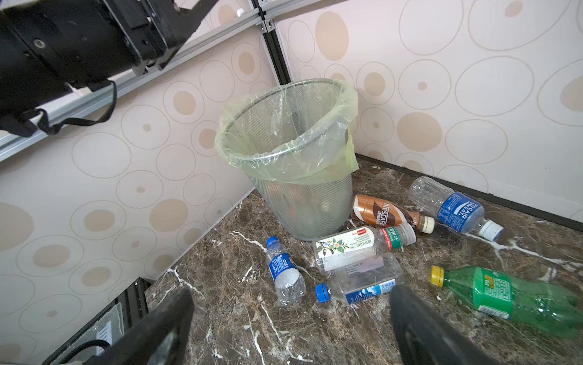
1. Moving the center of a region of interest from the green bottle at column 521, row 294 over to the brown bottle at column 375, row 210, is the horizontal move to the left or right?
left
2. If a sonar at the camera pinged, whose echo would come back first, the green bottle at column 521, row 294 or the brown bottle at column 375, row 210?
the green bottle
3. Which way, left or right in the image, would the brown bottle at column 375, row 210 be shoved if the green bottle at column 521, row 294 were pushed straight into it?
left
4. If pixel rows were numbered from the bottom of the photo upward, which of the brown bottle at column 375, row 210 or the green bottle at column 521, row 294 would sit on a lower-numbered row?
the green bottle
